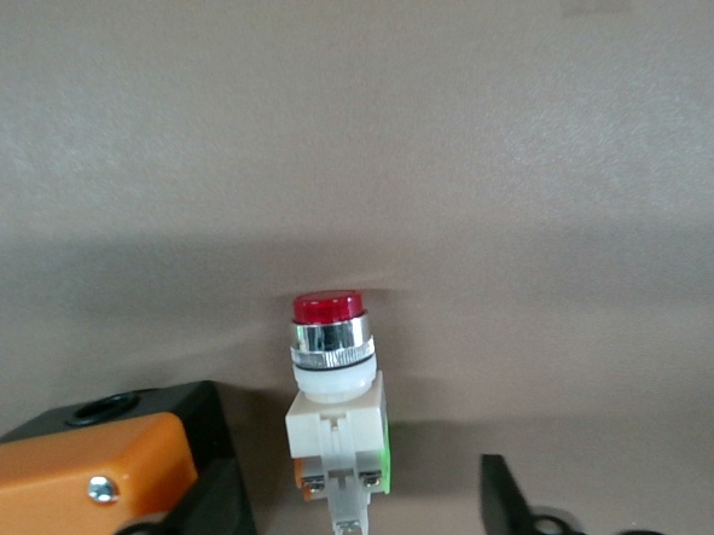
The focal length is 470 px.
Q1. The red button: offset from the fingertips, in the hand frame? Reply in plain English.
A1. The arm brings its fingertips to the red button by translating the gripper 1.0 centimeters left, 5.9 centimeters up and 0.5 centimeters back.

